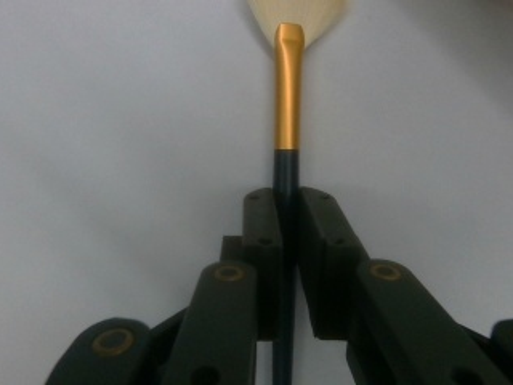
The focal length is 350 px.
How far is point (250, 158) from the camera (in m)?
0.11
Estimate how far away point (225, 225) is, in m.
0.12
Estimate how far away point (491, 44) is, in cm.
10.7
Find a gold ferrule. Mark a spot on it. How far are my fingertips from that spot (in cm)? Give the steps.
Where the fingertips would meet: at (280, 212), depth ≈ 11.2 cm
Gold ferrule: at (289, 39), depth ≈ 8.9 cm
Forward = object depth − fingertip depth = 8.9 − 11.2 = -2.3 cm
Right of the fingertips ≈ 0.1 cm
Down from the fingertips ≈ -4.6 cm
Total distance = √(forward² + right² + down²) = √((-2.3)² + 0.1² + (-4.6)²) = 5.1 cm
